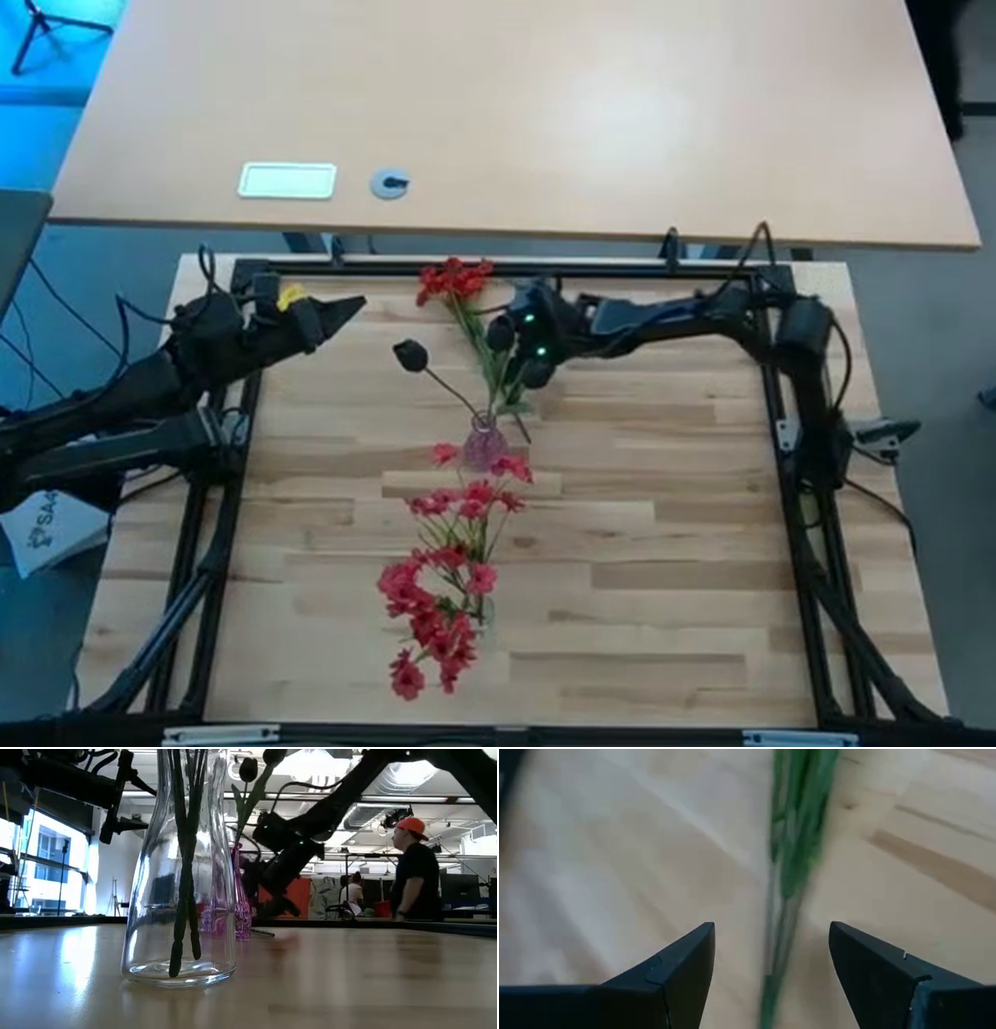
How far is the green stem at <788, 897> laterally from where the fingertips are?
9 mm right
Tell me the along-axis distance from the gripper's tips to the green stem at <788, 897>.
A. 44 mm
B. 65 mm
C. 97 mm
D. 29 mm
D
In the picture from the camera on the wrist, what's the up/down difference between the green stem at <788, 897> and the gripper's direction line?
5 mm up
